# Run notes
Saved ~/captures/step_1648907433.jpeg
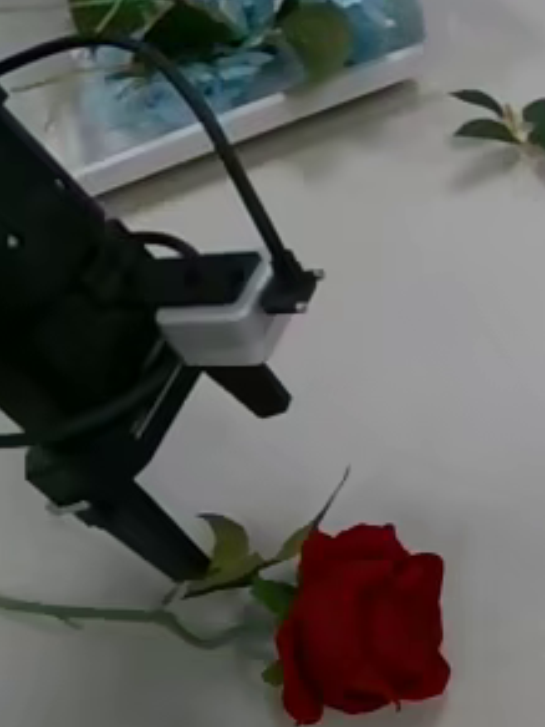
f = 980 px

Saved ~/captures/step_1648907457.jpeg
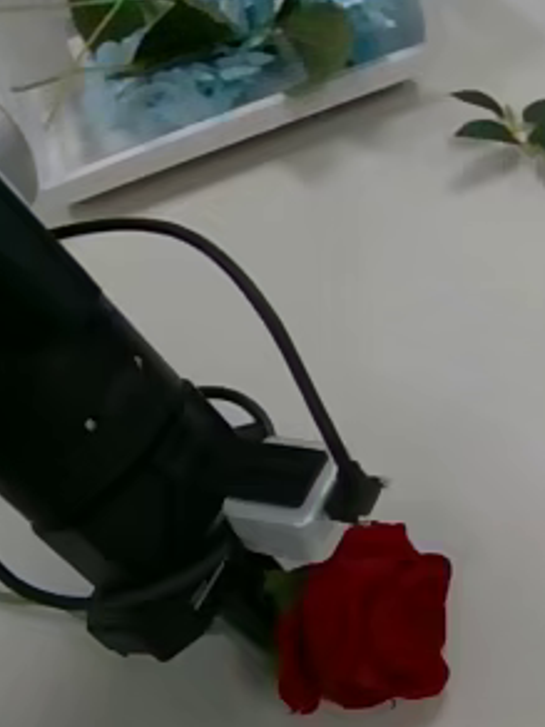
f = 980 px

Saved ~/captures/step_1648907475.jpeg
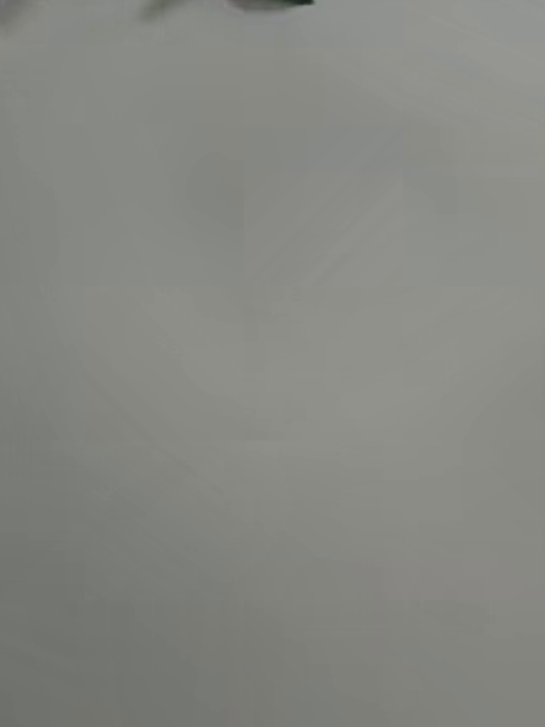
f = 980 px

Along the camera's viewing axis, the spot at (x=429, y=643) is 381 millimeters out.
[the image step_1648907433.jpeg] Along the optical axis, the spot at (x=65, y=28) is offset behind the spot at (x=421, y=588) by 530 millimeters.
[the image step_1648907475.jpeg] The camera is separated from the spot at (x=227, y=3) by 687 millimeters.
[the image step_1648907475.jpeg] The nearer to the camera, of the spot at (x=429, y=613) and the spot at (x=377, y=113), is the spot at (x=429, y=613).
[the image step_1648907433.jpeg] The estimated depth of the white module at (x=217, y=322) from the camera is 361 millimeters.
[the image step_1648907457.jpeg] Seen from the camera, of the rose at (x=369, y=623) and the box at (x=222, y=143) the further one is the box.
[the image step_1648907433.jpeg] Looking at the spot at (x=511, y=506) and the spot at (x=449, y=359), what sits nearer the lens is the spot at (x=511, y=506).
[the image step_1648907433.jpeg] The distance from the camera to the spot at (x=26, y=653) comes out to 505 millimeters.
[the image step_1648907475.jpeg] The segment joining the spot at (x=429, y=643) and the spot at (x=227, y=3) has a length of 478 millimeters.
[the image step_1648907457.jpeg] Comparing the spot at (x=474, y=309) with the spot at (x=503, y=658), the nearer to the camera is the spot at (x=503, y=658).
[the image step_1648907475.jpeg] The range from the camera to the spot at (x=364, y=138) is 572 millimeters.
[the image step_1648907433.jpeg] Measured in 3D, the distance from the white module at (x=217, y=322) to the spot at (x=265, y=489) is 202 millimeters.
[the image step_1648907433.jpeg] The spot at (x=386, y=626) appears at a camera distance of 410 millimeters.
